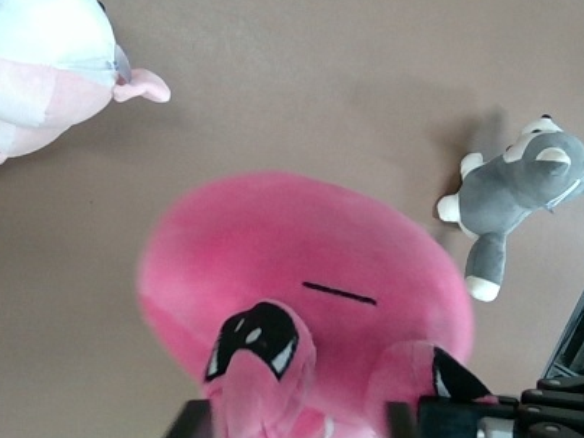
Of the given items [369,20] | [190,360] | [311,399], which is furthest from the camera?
[369,20]

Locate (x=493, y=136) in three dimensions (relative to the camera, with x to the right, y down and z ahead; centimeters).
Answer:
(30.6, -12.5, 83.4)

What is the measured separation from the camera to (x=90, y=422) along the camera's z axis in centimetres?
63.3

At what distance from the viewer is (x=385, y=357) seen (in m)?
0.24

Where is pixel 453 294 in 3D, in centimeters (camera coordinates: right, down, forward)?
(8.1, 3.8, 27.5)

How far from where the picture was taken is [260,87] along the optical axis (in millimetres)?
614

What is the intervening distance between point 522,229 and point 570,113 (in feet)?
0.69

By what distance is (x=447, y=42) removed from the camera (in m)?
0.73

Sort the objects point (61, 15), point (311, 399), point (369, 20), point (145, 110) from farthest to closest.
point (369, 20)
point (145, 110)
point (61, 15)
point (311, 399)

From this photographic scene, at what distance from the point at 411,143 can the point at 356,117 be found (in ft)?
0.34

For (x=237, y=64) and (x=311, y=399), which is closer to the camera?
(x=311, y=399)

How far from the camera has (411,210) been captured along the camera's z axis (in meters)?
0.79

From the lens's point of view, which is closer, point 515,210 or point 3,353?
point 3,353

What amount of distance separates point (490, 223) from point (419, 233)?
1.732 feet

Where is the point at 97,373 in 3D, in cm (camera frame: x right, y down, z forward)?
(-21.1, 16.9, 61.9)

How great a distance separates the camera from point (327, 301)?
262 millimetres

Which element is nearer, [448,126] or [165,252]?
[165,252]

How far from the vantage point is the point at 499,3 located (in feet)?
2.48

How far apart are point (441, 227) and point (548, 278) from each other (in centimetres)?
36.1

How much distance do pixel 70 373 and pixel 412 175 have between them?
0.49m

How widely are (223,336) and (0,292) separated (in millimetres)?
400

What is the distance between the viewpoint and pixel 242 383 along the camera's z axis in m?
0.20

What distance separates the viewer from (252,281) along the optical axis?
27.1 cm
